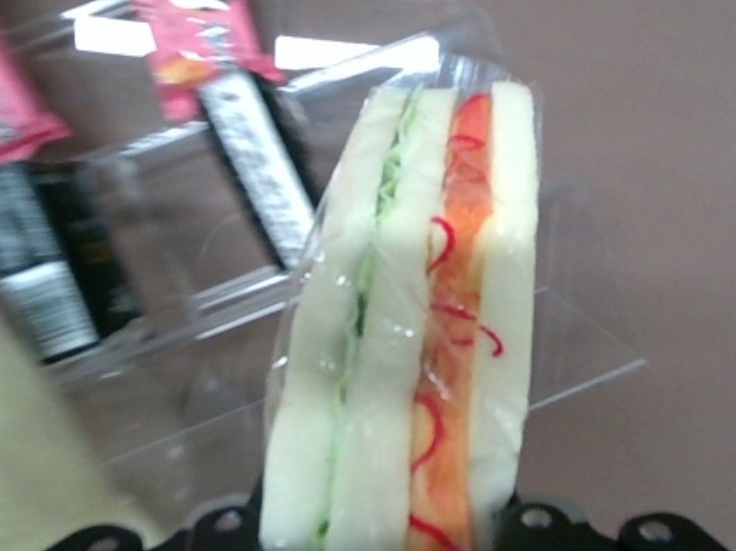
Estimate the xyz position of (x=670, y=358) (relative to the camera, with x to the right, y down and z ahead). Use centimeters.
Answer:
(18.7, 5.2, 40.1)

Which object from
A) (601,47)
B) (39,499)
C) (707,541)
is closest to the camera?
(707,541)

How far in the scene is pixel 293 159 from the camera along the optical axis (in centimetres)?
24.8

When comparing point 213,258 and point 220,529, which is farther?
point 213,258

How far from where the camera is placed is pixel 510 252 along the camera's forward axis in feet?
0.393

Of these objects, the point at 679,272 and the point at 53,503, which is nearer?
the point at 53,503

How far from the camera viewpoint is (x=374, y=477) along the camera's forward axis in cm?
11.0

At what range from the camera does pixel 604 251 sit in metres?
0.391

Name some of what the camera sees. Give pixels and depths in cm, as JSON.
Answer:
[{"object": "sandwich", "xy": [404, 385], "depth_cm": 11.5}]

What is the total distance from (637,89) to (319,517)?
34.8 centimetres

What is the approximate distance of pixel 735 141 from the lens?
1.248ft

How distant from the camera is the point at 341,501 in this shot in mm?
110

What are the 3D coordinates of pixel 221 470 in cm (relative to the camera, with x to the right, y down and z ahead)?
(-8.5, 11.4, 41.4)

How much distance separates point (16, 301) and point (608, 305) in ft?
1.004

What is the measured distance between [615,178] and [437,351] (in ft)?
1.015

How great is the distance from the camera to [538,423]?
40.7cm

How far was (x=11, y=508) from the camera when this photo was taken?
8.01 inches

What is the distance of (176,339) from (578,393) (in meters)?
0.241
